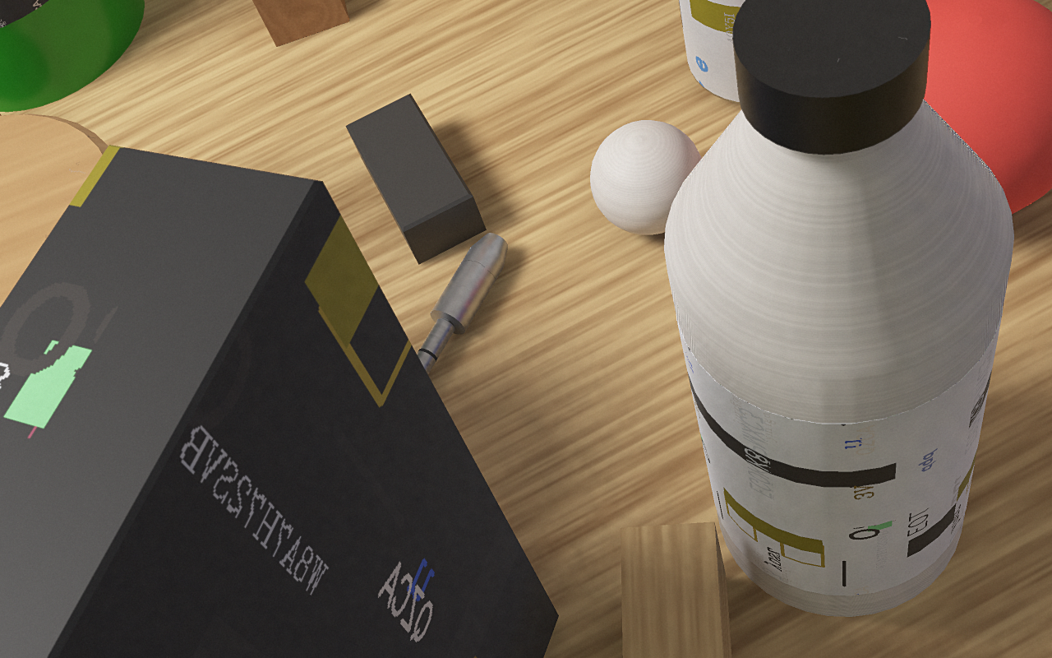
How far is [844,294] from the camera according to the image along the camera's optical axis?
209 millimetres

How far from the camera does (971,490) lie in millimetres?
326

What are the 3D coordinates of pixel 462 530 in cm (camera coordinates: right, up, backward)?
(-1.3, -4.2, -25.7)

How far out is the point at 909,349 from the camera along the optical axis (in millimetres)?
214

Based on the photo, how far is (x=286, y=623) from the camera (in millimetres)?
197

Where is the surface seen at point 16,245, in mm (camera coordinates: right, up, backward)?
(-108, 18, -261)

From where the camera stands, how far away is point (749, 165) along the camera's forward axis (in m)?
0.209

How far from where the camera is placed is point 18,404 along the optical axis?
17.0 cm

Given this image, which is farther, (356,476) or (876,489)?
(876,489)

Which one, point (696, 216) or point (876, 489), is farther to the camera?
point (876, 489)

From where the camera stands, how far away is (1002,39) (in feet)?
1.057

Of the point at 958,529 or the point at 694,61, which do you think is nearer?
the point at 958,529

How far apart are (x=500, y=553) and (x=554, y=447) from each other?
8.2cm

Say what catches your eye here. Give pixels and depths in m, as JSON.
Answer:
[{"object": "plug", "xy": [463, 295], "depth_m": 0.383}, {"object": "bottle", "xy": [839, 306], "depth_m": 0.211}]

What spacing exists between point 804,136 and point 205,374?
97 mm

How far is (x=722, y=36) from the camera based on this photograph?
389mm

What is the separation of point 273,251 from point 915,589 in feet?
0.671

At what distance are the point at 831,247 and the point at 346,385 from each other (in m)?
0.084
